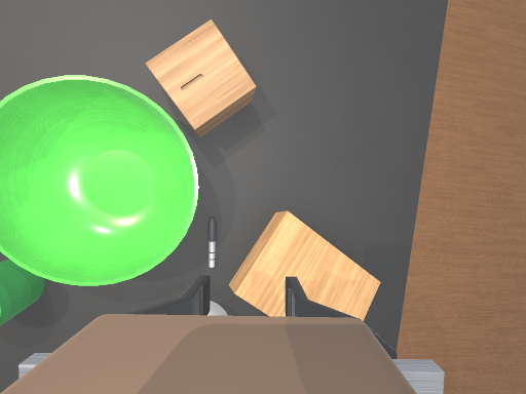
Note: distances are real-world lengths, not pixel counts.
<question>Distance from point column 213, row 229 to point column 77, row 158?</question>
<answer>About 5.8 in.</answer>
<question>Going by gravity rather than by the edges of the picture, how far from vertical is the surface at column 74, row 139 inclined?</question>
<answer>About 55°.</answer>
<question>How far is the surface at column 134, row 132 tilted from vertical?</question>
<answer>About 56°.</answer>
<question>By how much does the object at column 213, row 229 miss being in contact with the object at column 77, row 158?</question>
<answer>About 1.2 in.</answer>
